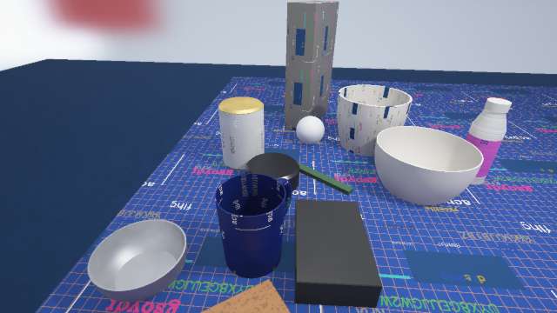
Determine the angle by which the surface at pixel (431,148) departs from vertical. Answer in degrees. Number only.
12
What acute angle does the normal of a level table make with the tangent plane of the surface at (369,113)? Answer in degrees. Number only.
2
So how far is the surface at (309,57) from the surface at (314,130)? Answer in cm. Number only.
14
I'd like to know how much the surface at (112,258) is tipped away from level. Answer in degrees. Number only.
60
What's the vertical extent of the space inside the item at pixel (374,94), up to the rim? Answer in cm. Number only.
10
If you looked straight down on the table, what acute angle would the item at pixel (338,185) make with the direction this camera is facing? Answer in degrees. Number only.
48
